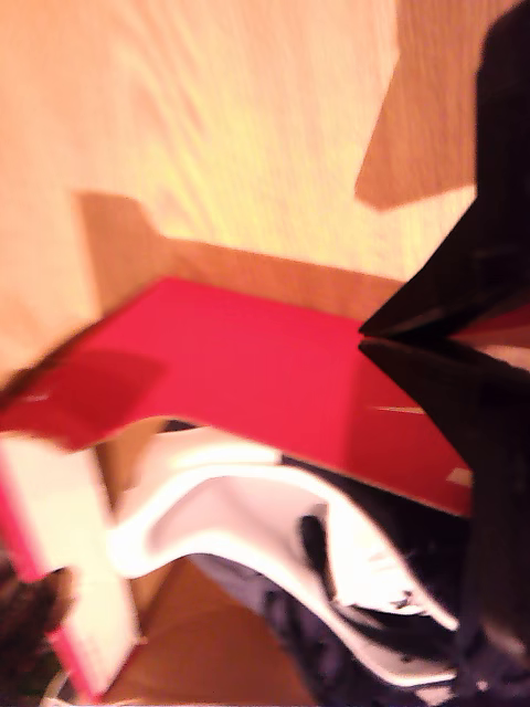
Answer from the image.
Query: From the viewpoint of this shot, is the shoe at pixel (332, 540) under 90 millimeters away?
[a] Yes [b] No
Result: b
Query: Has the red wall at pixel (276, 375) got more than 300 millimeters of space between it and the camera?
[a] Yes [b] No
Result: b
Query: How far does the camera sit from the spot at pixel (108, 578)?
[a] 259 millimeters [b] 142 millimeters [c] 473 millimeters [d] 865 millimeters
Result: a
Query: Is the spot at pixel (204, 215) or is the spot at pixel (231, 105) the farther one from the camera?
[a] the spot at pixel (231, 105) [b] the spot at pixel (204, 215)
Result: b
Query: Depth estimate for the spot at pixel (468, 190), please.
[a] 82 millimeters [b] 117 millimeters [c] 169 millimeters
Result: c
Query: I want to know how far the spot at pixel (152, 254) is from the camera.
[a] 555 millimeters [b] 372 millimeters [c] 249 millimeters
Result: c
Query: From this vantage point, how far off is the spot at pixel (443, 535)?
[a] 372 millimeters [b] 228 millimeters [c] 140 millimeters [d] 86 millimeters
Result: c
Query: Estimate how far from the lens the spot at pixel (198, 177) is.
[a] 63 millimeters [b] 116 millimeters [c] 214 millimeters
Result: c
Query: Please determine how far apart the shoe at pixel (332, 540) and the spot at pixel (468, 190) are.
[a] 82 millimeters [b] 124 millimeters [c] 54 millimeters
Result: b
